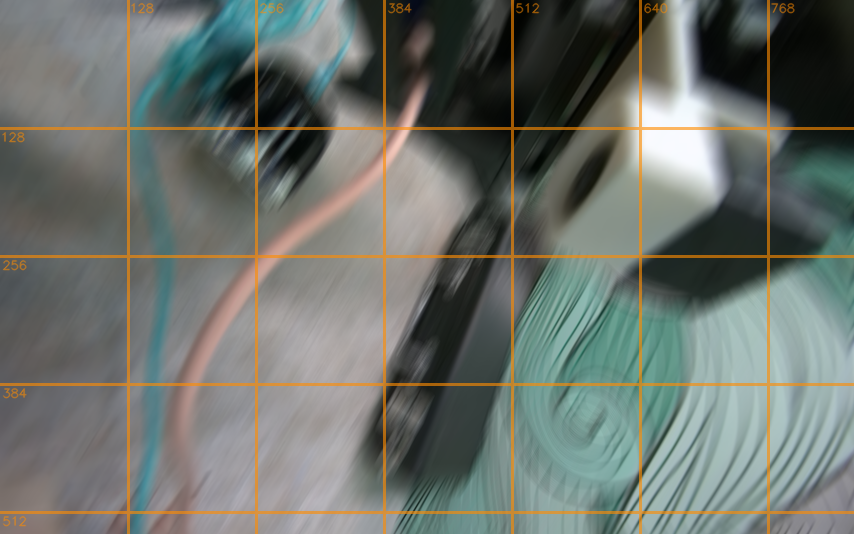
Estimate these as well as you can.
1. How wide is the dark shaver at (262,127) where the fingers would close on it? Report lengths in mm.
approx. 68 mm
